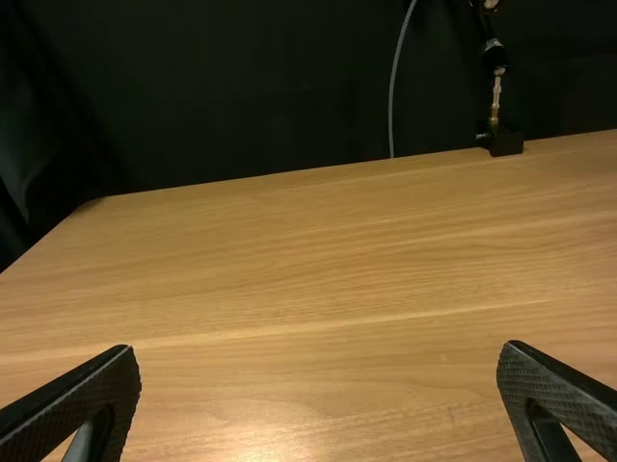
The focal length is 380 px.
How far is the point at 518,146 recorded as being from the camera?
55.0 cm

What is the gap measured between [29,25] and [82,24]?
7.3 cm

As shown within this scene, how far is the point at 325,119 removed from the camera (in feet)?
2.160

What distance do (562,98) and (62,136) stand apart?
32.54 inches

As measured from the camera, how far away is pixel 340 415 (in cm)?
24.0

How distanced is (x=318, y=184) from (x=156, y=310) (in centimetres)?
29.2

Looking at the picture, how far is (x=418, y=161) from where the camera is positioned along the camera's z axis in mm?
581

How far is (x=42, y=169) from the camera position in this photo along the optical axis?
1.850ft

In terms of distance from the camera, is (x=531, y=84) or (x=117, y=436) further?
(x=531, y=84)

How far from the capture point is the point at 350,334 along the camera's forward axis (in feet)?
0.980

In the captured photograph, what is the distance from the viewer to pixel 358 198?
0.499 meters

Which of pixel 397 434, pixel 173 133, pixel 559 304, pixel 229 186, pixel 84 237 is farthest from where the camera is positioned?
pixel 173 133

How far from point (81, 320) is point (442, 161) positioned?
0.505 metres

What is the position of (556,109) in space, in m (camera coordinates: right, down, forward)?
(0.418, -0.205, 0.637)

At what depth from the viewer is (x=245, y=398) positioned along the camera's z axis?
26.0 cm

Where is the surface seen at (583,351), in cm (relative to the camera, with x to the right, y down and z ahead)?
(18.6, 8.4, 25.5)

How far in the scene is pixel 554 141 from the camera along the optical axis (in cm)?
57.9

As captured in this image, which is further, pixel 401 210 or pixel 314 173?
pixel 314 173

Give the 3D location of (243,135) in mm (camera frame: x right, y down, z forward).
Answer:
(-121, -167, 668)

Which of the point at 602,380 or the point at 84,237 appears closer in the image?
the point at 602,380

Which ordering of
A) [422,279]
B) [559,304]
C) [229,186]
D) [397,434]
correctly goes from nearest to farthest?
[397,434] < [559,304] < [422,279] < [229,186]

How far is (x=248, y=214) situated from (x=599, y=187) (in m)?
0.430

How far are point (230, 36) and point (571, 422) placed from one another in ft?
2.136
